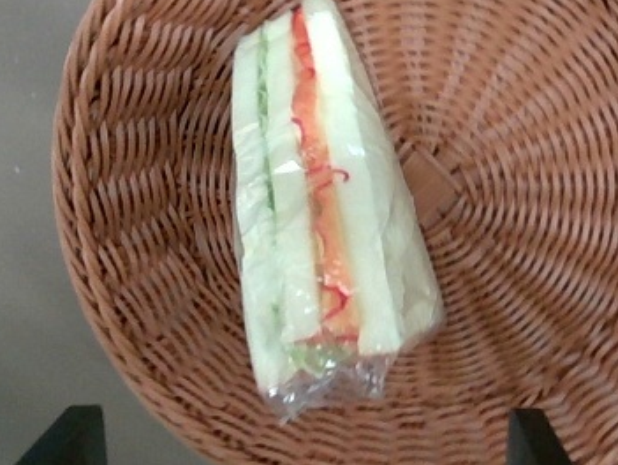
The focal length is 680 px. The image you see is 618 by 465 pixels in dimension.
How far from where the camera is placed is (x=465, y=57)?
0.277 meters

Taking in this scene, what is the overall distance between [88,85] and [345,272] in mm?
130

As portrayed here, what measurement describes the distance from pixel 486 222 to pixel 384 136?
0.267 ft

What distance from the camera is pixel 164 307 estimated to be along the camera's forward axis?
1.041 feet

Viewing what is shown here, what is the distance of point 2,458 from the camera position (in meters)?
0.395

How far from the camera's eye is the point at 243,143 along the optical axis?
0.827 ft

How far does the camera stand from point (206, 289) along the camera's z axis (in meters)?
0.332

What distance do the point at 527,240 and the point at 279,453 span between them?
147mm

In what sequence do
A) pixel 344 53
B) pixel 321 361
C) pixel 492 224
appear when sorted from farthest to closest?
pixel 492 224 > pixel 344 53 > pixel 321 361

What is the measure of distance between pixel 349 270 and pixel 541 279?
129mm

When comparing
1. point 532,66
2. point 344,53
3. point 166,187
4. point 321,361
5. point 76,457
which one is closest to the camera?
point 76,457

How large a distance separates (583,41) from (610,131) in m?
0.039

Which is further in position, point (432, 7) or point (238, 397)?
point (238, 397)

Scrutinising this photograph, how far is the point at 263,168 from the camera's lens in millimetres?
241

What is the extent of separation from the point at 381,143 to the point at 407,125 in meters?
0.055

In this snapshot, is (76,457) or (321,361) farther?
(321,361)

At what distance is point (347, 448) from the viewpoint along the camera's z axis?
12.69 inches

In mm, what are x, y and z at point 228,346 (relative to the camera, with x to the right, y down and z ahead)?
(-38, 53, 330)

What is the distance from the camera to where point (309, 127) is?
0.238 m

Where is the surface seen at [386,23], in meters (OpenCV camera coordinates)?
(0.032, -0.087, 0.279)

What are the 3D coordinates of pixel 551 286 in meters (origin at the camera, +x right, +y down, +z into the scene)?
(0.110, 0.024, 0.301)

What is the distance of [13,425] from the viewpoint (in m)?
0.387

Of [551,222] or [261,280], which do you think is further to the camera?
[551,222]
